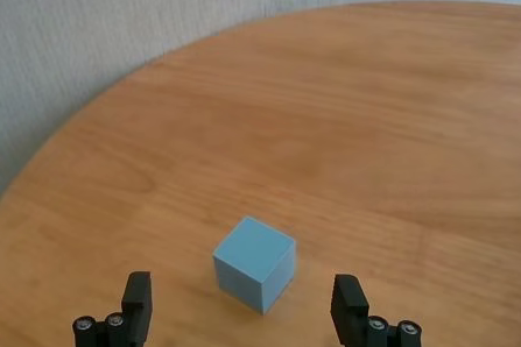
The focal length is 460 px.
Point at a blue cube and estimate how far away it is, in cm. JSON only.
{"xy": [254, 260], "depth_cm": 22.1}
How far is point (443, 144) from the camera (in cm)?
30.8
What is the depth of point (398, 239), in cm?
25.6
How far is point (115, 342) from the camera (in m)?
0.14
